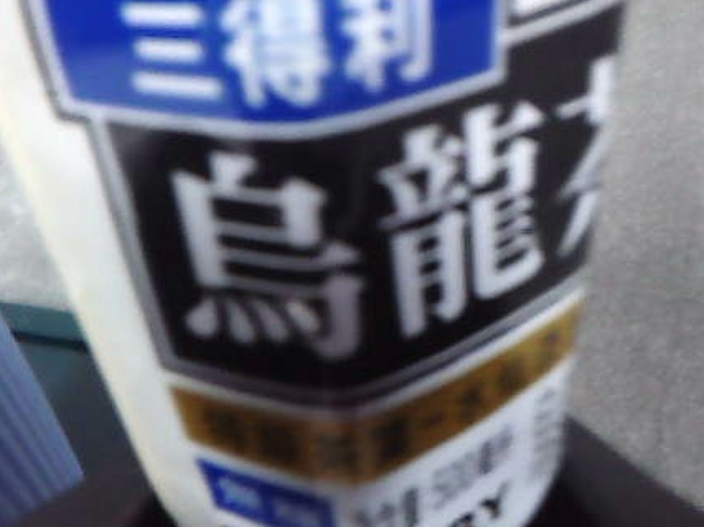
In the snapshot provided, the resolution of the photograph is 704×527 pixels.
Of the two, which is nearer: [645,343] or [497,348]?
[497,348]

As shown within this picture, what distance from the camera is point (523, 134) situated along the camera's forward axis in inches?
2.41

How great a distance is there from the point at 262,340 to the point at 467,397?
0.020m

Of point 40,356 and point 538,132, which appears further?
point 40,356

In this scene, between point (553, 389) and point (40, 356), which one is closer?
point (553, 389)

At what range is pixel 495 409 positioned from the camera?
0.073m

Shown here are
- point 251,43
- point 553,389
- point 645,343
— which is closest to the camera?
point 251,43

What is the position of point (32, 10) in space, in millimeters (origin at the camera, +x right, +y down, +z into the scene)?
(-24, -19, 55)

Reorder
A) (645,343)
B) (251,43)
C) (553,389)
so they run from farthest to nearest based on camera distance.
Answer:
(645,343) → (553,389) → (251,43)

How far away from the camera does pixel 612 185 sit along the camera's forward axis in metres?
0.259

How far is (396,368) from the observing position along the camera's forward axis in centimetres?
6.5

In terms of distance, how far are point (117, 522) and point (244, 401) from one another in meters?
0.025

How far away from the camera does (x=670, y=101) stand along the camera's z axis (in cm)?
28.4

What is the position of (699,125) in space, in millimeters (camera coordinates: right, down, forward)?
(129, -51, 274)

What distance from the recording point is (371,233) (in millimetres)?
59

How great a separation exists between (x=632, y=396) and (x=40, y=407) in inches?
5.93

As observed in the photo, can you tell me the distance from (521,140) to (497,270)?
0.038 ft

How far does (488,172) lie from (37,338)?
0.211 metres

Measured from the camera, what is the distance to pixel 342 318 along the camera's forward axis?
0.061m

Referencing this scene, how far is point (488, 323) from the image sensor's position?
6.8cm

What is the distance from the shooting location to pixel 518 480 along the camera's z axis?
8.0 centimetres

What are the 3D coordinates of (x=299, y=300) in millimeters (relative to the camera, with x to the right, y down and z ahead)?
(-4, 3, 61)

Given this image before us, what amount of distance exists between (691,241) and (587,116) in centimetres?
19.6
